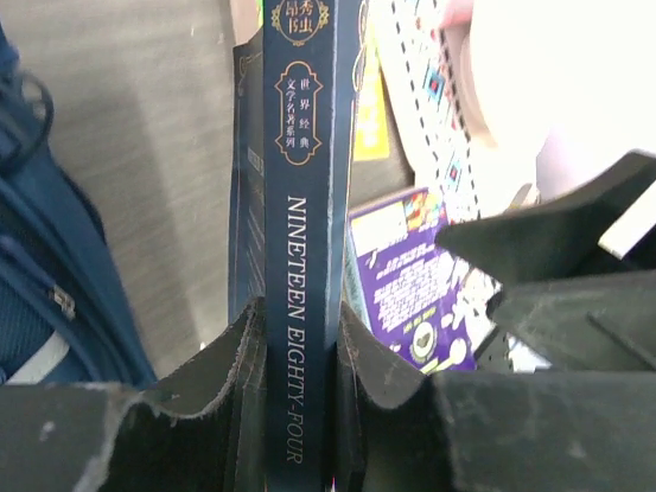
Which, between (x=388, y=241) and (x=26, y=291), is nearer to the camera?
(x=26, y=291)

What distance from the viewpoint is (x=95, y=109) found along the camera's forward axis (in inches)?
9.77

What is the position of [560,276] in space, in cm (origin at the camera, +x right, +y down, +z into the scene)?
(12.8, 1.7, 26.1)

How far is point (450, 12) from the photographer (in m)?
0.51

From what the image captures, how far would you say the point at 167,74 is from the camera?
0.28m

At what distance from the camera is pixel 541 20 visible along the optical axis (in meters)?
0.58

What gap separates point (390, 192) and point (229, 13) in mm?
207

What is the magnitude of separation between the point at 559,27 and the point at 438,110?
0.23 metres

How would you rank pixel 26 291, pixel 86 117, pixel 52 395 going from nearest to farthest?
1. pixel 52 395
2. pixel 26 291
3. pixel 86 117

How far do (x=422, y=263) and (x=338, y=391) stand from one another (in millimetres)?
343

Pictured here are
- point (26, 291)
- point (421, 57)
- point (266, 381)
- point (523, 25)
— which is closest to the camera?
point (266, 381)

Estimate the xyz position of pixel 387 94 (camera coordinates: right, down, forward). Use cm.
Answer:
(5.5, -14.0, 43.4)

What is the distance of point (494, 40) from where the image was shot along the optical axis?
0.53m

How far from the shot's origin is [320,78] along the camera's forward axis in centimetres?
8.3

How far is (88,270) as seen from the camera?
0.680 ft

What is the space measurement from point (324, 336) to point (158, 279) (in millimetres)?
201

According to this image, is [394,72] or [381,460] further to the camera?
[394,72]

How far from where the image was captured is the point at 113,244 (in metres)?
0.25

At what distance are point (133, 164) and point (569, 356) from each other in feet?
0.78

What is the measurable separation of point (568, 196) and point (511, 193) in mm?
381

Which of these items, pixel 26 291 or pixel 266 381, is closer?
pixel 266 381

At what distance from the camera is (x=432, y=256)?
1.465 feet

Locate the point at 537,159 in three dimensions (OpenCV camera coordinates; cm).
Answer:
(29.5, -12.2, 66.5)
